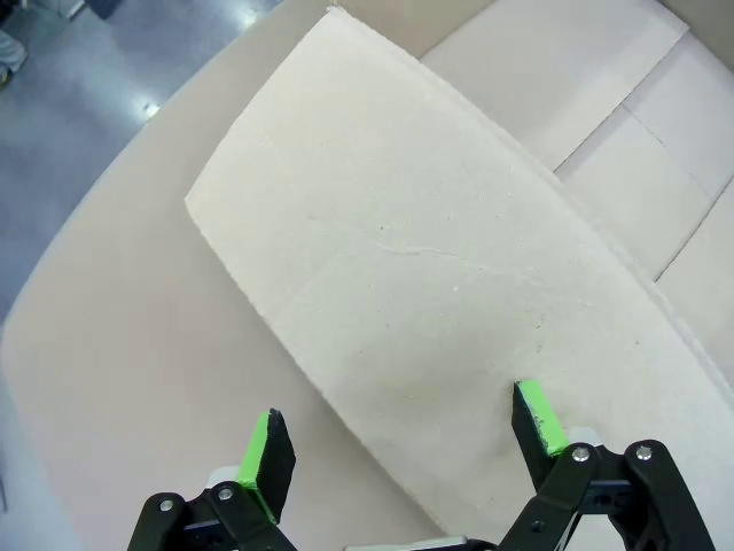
**Question:** For this image, is the spot at pixel (x=64, y=462) less than 0.1m away from the camera?
Options: No | Yes
**Answer:** No

**Question:** Depth to the spot at pixel (x=541, y=216), please.
Options: 0.099m | 0.149m | 0.225m | 0.066m
**Answer:** 0.149m

**Question:** Report the depth value at the spot at pixel (x=398, y=175).
Options: 0.078m | 0.172m
**Answer:** 0.172m

**Question:** How distant is the spot at pixel (x=606, y=293) from the spot at pixel (x=398, y=175)?
Options: 0.057m | 0.098m
**Answer:** 0.098m

**Question:** How far is the spot at pixel (x=606, y=293) from where the picture was taken?
Options: 0.141m | 0.067m
**Answer:** 0.141m

**Question:** Identify the one closer to the camera: the spot at pixel (x=518, y=31) or the spot at pixel (x=403, y=381).
Options: the spot at pixel (x=518, y=31) | the spot at pixel (x=403, y=381)
**Answer:** the spot at pixel (x=403, y=381)

**Question:** Compute the norm of the vector from the spot at pixel (x=403, y=381) to the spot at pixel (x=64, y=462).
Options: 0.178m | 0.358m
**Answer:** 0.358m

